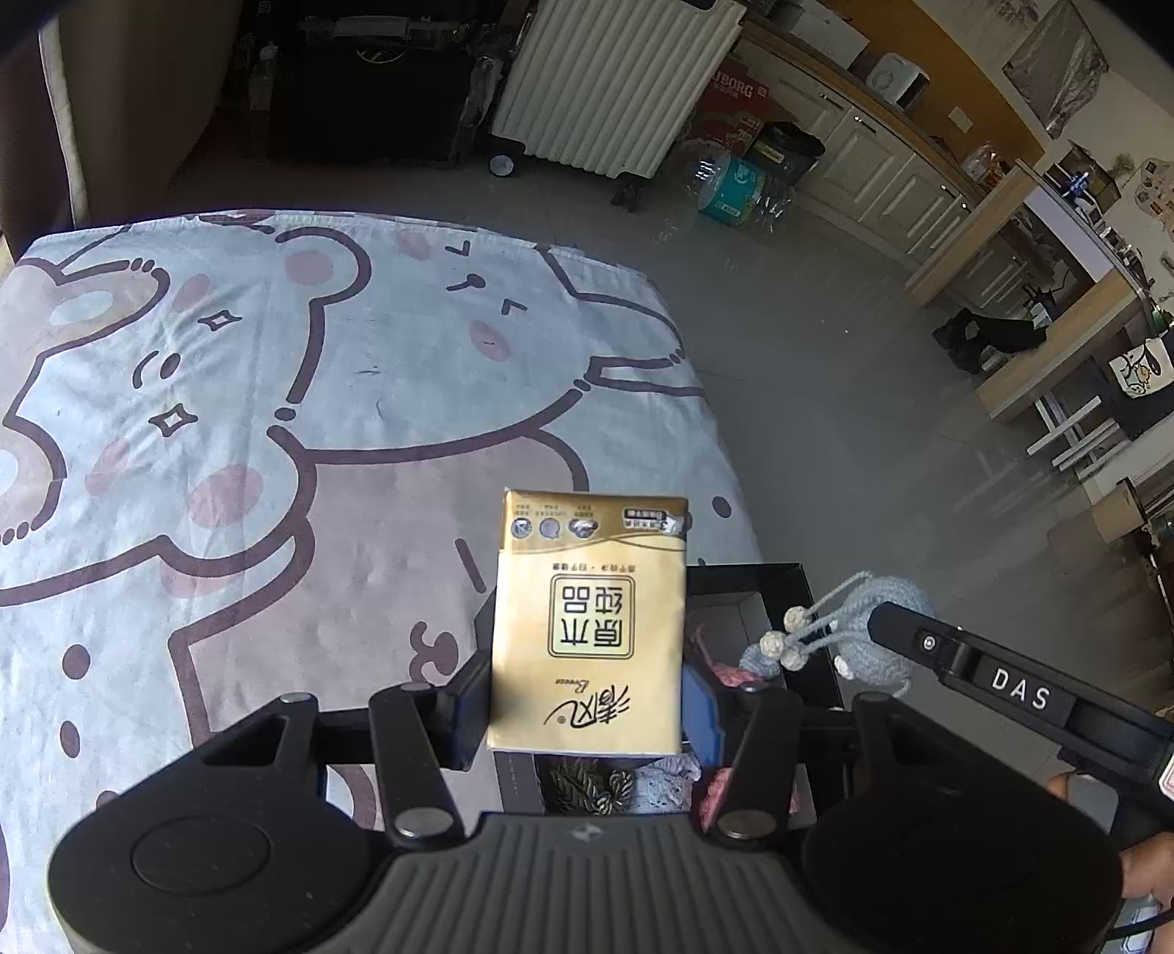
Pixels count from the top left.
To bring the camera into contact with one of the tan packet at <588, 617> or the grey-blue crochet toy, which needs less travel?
the tan packet

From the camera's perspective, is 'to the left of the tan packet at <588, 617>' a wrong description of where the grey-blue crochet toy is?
yes

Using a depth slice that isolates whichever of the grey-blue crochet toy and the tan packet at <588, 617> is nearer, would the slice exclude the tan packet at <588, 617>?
no

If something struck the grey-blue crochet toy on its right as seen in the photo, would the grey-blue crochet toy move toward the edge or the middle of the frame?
the middle

